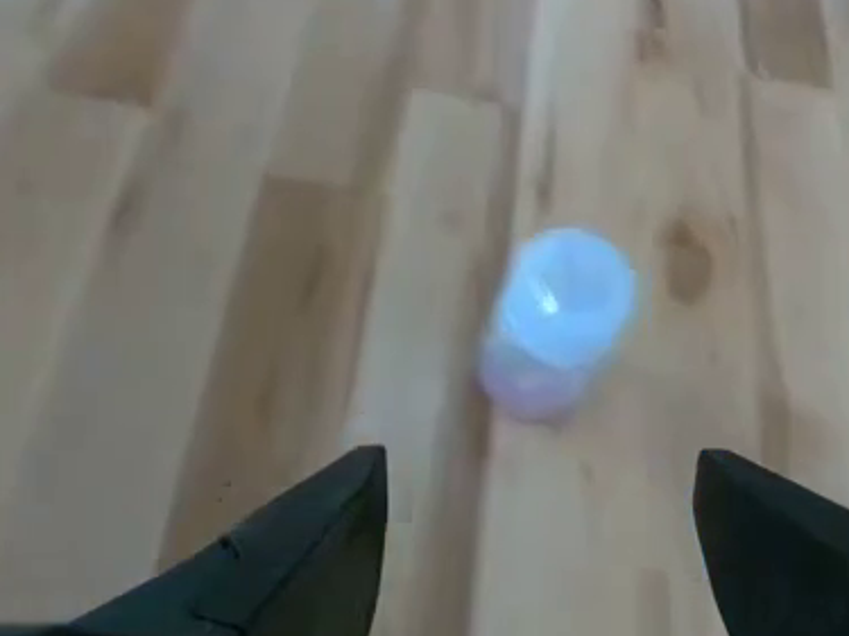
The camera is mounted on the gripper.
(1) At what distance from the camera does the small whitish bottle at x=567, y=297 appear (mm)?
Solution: approx. 185 millimeters
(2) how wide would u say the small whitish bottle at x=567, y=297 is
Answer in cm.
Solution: approx. 3.2 centimeters
